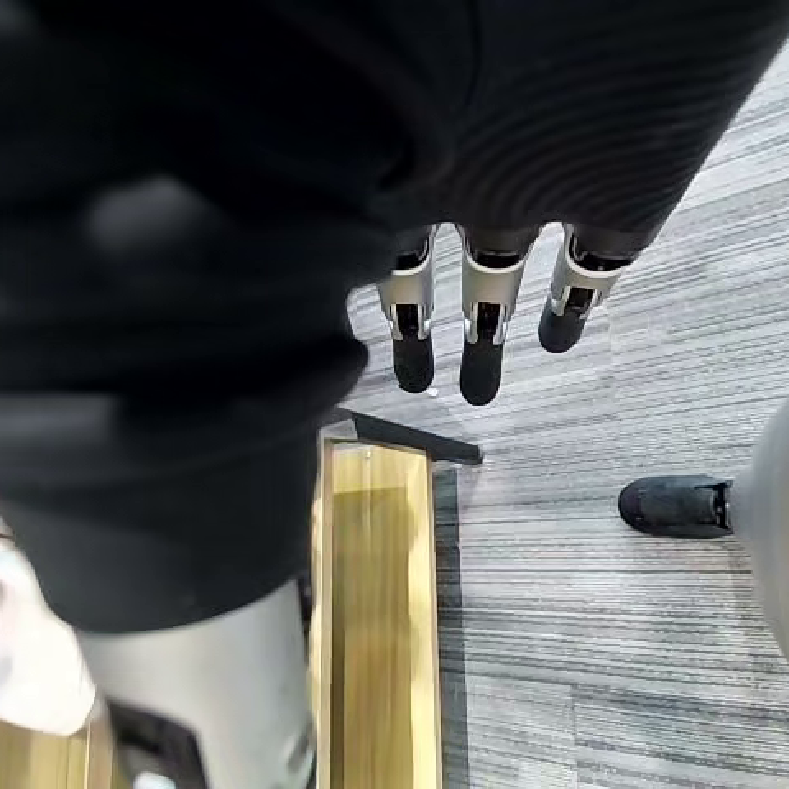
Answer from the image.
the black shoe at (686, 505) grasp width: 6 cm
